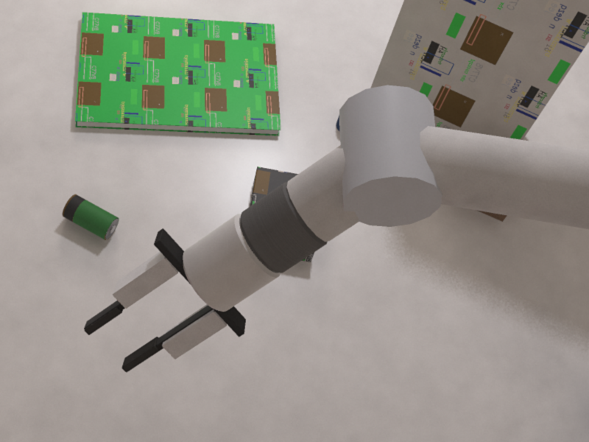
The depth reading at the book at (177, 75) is 1021 millimeters.
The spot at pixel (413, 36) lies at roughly 957 millimeters from the camera.
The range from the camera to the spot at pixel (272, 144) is 1011 millimeters.
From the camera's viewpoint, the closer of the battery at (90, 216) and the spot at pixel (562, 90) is the battery at (90, 216).
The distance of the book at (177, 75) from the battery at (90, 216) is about 209 millimeters.
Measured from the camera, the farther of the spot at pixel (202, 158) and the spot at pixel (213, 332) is the spot at pixel (202, 158).
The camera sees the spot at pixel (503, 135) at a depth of 1020 millimeters.
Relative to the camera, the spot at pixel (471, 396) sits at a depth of 904 millimeters.
